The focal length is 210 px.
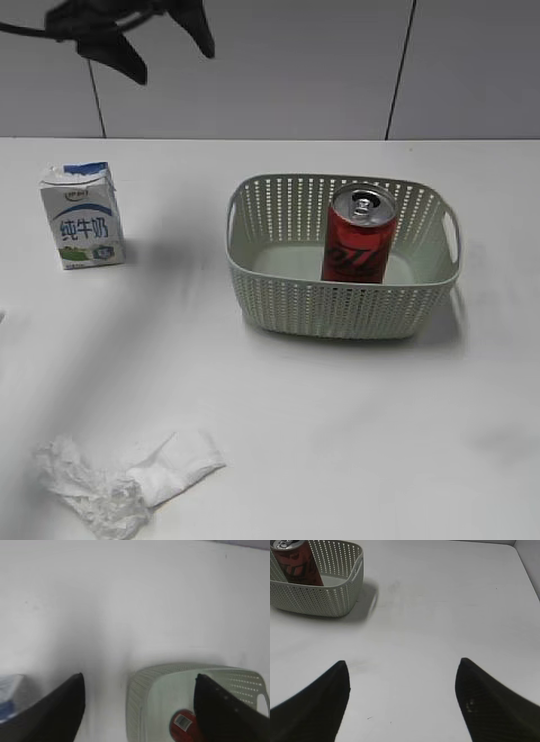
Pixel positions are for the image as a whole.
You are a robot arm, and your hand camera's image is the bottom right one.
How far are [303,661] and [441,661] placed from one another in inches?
9.20

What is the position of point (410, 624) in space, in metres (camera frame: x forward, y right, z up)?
(0.406, 0.009, 0.018)

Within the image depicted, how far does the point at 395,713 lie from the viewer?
30.1cm

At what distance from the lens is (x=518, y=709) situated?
0.072 metres

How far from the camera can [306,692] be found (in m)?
0.083

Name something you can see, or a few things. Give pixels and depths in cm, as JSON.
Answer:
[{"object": "basket", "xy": [321, 598], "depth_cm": 34.5}, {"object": "cola", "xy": [297, 561], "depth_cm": 33.8}]

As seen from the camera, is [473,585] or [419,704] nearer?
[419,704]

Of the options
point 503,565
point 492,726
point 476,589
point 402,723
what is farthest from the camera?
point 503,565

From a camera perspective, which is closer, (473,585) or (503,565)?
(473,585)

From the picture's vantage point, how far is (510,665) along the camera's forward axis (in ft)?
1.165

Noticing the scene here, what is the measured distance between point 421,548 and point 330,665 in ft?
1.345

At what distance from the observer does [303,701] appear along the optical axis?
0.077 m

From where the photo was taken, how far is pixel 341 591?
13.37 inches

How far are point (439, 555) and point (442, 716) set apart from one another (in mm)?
422

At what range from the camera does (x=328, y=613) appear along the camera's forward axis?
0.387 m

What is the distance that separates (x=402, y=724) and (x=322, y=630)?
8.89 inches

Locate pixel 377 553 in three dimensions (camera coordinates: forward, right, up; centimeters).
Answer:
(55.9, -7.6, 21.5)

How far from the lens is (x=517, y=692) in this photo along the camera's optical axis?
32.5 centimetres
